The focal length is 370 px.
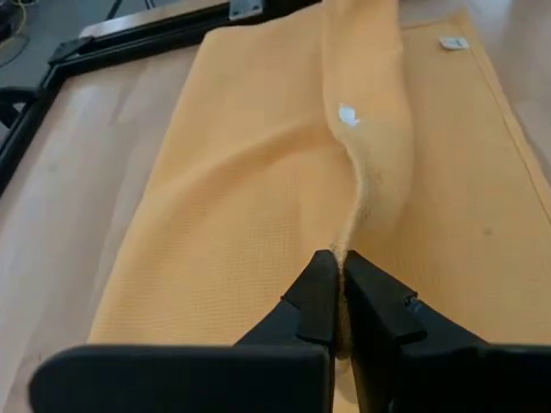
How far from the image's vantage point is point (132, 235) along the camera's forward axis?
1.100 ft

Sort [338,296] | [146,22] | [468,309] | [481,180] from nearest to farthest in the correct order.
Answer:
[338,296] → [468,309] → [481,180] → [146,22]

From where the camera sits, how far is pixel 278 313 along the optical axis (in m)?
0.07

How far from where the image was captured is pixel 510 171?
0.30 m

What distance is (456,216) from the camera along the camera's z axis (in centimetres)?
28.1

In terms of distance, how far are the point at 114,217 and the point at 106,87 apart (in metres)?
0.27

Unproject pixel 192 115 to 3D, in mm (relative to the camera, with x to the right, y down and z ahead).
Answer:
(-93, -102, 427)

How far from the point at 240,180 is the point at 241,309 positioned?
0.399 feet

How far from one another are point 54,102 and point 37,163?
13.9 cm

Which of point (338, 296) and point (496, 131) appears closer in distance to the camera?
point (338, 296)

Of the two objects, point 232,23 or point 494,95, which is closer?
point 494,95

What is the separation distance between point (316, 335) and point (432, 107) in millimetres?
359

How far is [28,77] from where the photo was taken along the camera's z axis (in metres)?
2.95

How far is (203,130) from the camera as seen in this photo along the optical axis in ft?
1.33

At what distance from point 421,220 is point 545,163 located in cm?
12.3

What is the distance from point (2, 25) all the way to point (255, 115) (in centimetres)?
434.9

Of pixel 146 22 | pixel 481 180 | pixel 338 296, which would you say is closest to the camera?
pixel 338 296

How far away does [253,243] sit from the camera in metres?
0.30

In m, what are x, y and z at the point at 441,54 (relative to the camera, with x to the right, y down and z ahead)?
(0.191, -0.175, 0.415)

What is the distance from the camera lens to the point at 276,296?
26.6cm

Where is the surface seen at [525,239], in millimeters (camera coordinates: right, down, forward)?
(183, 24, 258)

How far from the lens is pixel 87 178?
1.435 ft

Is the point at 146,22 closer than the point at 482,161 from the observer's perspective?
No
